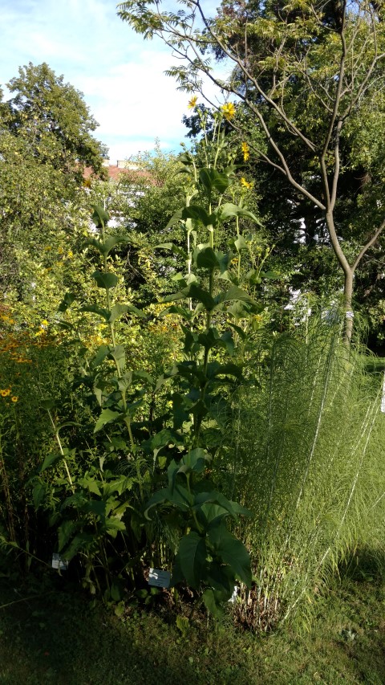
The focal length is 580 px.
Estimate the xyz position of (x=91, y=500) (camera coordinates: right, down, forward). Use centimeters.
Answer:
(-46, 71, 259)

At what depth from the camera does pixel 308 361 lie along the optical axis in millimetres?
2934

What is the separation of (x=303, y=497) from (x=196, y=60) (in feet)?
21.8

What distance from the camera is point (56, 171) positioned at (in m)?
11.1

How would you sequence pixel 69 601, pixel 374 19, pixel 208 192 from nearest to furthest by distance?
pixel 208 192 < pixel 69 601 < pixel 374 19

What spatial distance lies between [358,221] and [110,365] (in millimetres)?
7879

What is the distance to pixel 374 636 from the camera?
9.05 feet

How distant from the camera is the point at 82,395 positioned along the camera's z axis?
307cm

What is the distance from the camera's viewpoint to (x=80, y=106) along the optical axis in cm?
2283

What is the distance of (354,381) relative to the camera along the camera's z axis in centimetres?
309

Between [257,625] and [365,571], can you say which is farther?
[365,571]

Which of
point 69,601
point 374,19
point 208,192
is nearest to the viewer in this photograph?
point 208,192

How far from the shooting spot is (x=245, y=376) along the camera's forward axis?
10.4 ft

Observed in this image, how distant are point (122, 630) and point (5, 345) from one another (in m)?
1.65

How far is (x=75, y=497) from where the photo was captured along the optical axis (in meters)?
2.60

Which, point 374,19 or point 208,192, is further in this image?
point 374,19

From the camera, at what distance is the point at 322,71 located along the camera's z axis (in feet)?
27.7

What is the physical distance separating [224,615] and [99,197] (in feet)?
32.8

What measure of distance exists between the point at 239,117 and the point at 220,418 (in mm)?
9983

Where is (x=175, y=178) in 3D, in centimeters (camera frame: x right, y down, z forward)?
(-38, -365, 1284)

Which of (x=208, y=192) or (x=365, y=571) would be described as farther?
(x=365, y=571)

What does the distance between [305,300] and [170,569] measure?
111 inches

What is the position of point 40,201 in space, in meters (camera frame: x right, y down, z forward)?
(-2.69, -2.48, 10.18)
